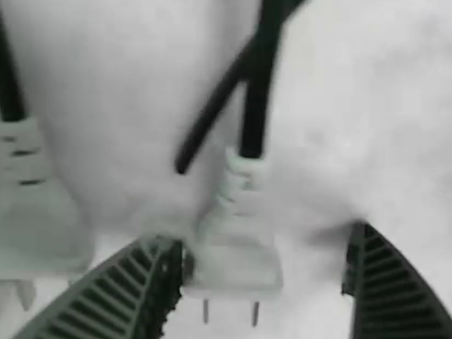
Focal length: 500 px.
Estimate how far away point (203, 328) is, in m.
0.149
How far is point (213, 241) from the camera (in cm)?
11.7
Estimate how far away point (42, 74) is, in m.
0.100
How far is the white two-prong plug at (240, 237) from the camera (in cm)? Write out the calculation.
True span ≈ 1.9 cm
Edge pixels: (194, 233), (274, 240)
Span in the image = √((274 − 194)² + (240 − 233)²) = 80 px
Distance from the camera = focal length × true span ÷ span in the image = 500 × 1.9 ÷ 80 = 11.9 cm
